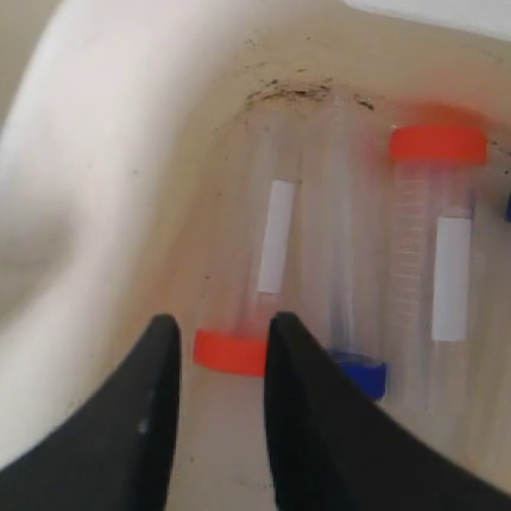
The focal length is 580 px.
The orange-red cap at [420, 143] is positioned to the gripper's right.
The remaining forward travel before the fingers are even with the orange-red cap at [420, 143] is 12 cm.
In the camera picture, the jaws need to travel toward the orange-red cap at [420, 143] by going up.
